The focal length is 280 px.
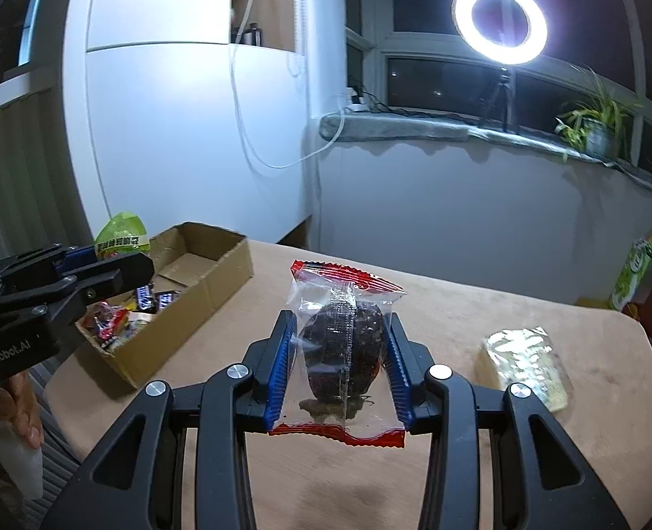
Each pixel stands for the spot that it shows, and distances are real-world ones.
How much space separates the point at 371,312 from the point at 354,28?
1.465m

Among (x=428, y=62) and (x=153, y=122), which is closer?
(x=153, y=122)

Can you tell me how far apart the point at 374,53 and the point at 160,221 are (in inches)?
53.15

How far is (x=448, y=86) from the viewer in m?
1.109

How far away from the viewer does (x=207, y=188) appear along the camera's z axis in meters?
0.499

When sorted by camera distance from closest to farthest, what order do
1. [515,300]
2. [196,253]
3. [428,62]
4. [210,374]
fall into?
[210,374]
[515,300]
[196,253]
[428,62]

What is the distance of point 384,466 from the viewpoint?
179mm

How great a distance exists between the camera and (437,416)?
6.6 centimetres

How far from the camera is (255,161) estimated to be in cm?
60.4

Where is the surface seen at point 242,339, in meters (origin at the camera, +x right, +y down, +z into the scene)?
(-0.098, 0.088, 0.306)

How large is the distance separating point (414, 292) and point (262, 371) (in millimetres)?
317

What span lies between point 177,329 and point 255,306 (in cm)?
11.0

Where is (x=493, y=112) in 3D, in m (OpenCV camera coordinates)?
(0.473, -0.425, 0.590)

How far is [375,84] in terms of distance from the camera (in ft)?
4.004

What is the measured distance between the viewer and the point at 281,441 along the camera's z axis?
20.3cm

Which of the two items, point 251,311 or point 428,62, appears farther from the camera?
point 428,62

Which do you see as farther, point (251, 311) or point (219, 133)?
point (219, 133)

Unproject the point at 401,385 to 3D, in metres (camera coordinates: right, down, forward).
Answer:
(0.024, 0.038, 0.079)

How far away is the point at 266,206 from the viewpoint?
27.16 inches

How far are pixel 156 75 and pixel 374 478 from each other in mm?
581

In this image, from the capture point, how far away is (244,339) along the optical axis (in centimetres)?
30.6

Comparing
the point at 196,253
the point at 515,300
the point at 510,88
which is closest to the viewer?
the point at 515,300

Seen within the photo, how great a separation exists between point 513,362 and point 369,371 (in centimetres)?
21.2
